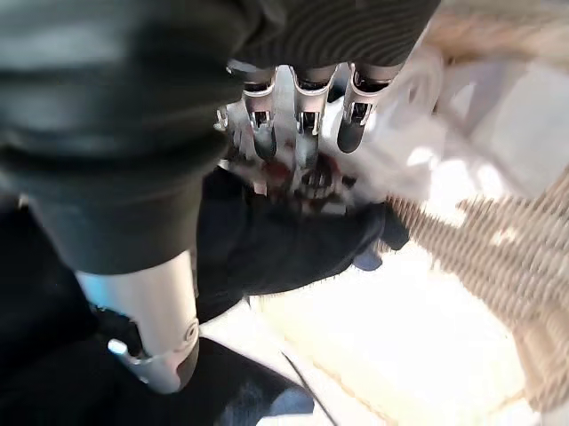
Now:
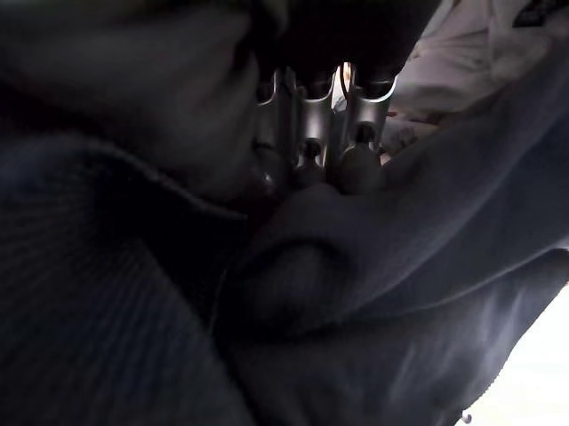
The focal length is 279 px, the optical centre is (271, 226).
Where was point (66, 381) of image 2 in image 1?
on the gripper
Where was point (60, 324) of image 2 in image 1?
on the gripper
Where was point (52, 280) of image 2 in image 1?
on the gripper
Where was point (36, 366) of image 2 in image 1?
on the gripper
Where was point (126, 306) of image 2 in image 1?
on the gripper
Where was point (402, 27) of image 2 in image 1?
on the gripper
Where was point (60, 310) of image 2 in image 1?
on the gripper
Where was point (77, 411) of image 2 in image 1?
on the gripper
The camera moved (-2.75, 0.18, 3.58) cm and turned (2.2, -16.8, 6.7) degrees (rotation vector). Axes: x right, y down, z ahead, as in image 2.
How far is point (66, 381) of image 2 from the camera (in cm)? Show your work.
Match in image 1: it moves with the camera, so can't triangulate
Depth by eye ≈ 3.3 cm
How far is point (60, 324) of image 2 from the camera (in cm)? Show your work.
Match in image 1: it moves with the camera, so can't triangulate
Depth by eye ≈ 3.7 cm
